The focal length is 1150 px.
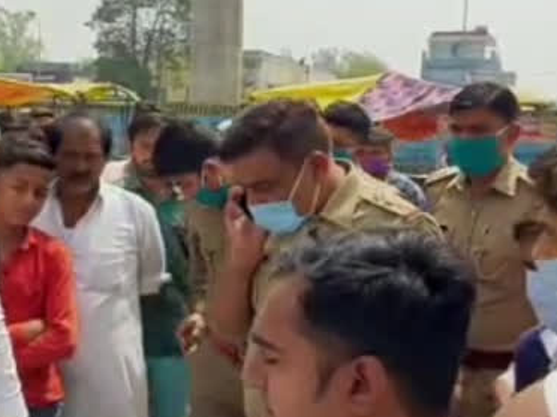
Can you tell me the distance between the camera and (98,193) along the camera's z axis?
4275 mm

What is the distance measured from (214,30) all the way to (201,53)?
26.2 inches

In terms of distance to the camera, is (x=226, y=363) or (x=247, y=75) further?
(x=247, y=75)

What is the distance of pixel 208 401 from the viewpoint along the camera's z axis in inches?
157

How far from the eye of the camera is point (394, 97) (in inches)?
643

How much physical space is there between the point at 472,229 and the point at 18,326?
5.27 feet

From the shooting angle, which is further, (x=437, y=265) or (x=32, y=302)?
(x=32, y=302)

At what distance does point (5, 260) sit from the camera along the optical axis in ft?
12.5

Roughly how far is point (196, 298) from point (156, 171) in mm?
627

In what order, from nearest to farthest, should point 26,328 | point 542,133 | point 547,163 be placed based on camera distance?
point 547,163, point 26,328, point 542,133

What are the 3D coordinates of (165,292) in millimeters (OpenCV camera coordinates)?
(-459, 340, 4690)

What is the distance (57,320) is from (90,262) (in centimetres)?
40

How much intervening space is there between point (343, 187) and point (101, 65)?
177 ft

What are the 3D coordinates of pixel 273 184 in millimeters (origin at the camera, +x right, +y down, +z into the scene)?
(-14, -64, 3067)

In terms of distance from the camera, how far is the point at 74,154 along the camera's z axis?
166 inches

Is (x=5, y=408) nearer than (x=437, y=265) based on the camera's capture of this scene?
No

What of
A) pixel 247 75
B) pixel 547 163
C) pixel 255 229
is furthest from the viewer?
pixel 247 75

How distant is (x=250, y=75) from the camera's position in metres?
68.3

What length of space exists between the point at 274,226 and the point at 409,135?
526 inches

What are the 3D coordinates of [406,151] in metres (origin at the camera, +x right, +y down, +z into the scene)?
(1.80, -0.80, 16.07)

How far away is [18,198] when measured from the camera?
149 inches

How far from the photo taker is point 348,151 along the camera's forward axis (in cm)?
570

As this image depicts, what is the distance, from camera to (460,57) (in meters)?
72.0
